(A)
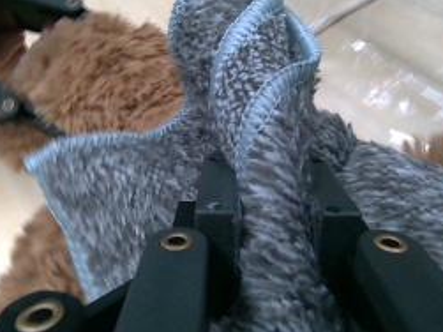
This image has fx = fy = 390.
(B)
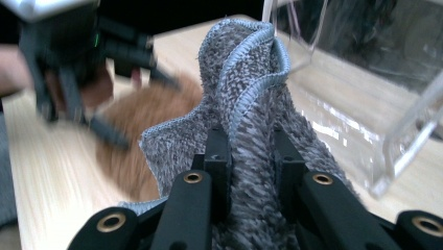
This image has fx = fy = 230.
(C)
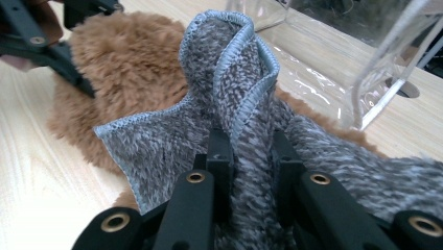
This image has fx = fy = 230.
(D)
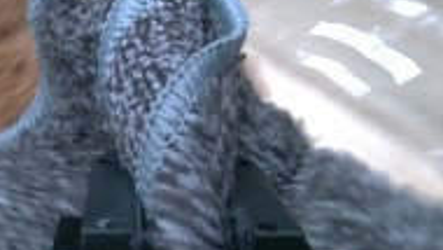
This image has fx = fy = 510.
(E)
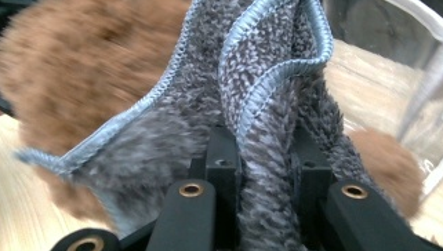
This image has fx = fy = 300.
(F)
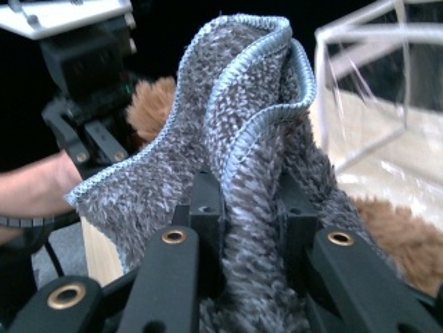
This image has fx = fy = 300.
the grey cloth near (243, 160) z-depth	0.08 metres
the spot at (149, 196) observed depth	0.11 metres
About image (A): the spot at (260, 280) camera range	0.07 metres
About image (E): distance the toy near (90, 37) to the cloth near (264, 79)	0.09 metres
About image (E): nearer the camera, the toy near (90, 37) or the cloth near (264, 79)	The cloth
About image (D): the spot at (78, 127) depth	0.13 metres
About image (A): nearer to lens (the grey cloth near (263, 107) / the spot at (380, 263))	The spot at (380, 263)
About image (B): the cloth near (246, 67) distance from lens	0.10 metres
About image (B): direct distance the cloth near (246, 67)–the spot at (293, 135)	0.05 metres
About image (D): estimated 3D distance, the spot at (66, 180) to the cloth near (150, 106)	0.04 metres
